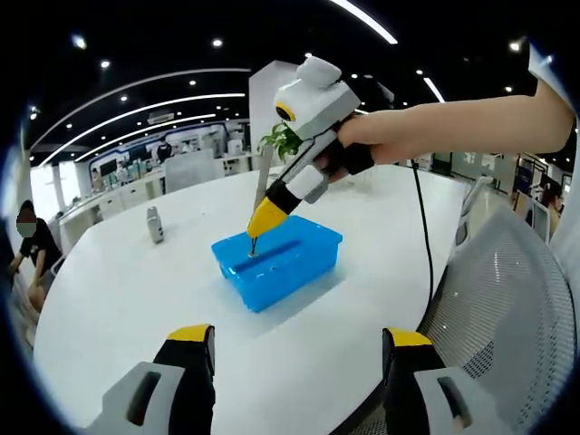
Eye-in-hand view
Query: Of the spot at pixel (188, 118) and the spot at pixel (268, 201), which is a longer way from the camera?
Result: the spot at pixel (188, 118)
Query: Need to know the nearer one: the spot at pixel (258, 133) or the spot at pixel (210, 348).
Result: the spot at pixel (210, 348)
Query: For the log: distance between the spot at pixel (258, 133) and the spot at pixel (255, 78)? I need it in feet.
Result: 3.5 ft
Query: is the spot at pixel (252, 372) further away than 1 ft from cam
Yes or no?
Result: no
Query: Camera distance of the spot at pixel (281, 73)? I need it in feet.
Result: 6.8 ft
